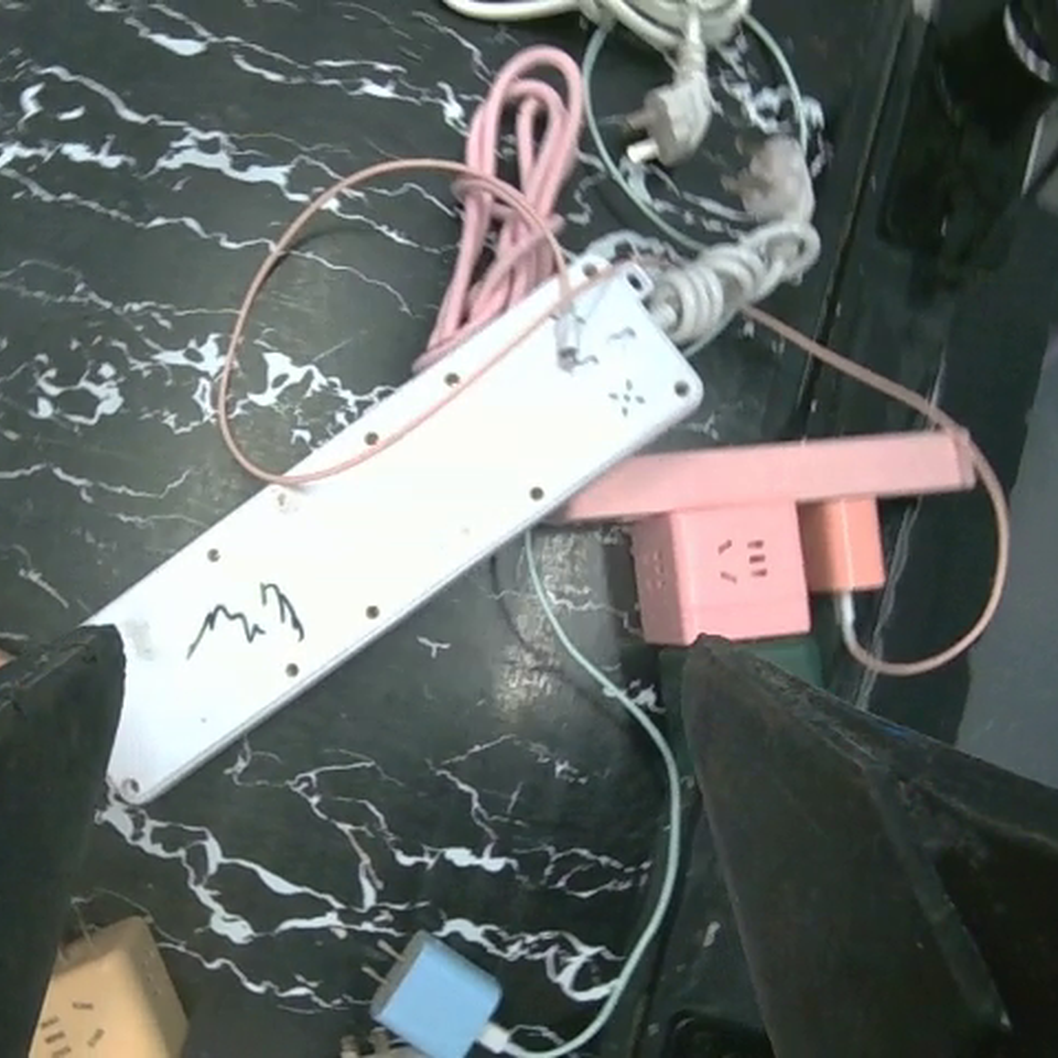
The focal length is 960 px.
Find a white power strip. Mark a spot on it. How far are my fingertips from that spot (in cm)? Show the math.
Where the fingertips would meet: pixel (397, 651), depth: about 14.9 cm
White power strip: pixel (336, 552), depth: about 40.0 cm
Forward = object depth - fingertip depth = 40.0 - 14.9 = 25.1 cm
Right of the fingertips: about -3.0 cm
Down from the fingertips: about -1.2 cm
Distance = sqrt(forward^2 + right^2 + down^2) = sqrt(25.1^2 + (-3.0)^2 + (-1.2)^2) = 25.3 cm
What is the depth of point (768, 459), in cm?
42.9
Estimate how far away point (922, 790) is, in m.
0.085
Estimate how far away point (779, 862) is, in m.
0.110
